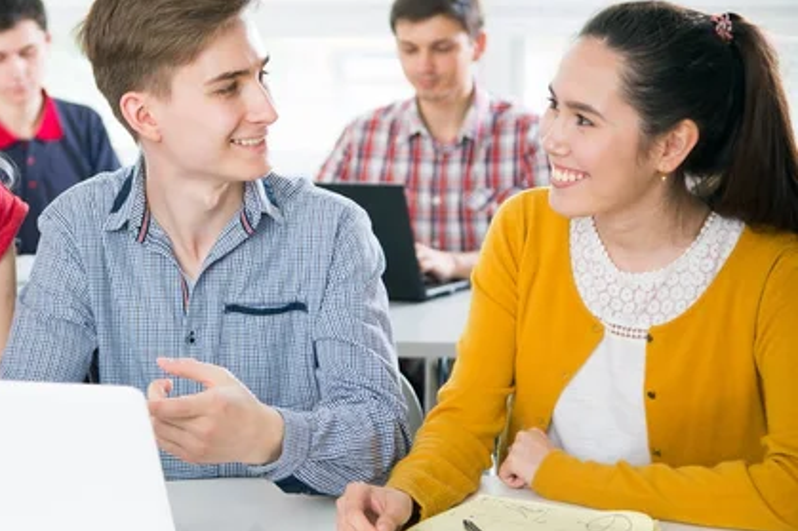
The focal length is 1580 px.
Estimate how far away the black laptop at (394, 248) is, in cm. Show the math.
Edges: (318, 182), (467, 287)
Real span: about 39.9 cm
Apparent span = sqrt((467 - 318)^2 + (287 - 182)^2) = 182 px
Depth = focal length * real span / apparent span = 1580 * 39.9 / 182 = 346.4 cm
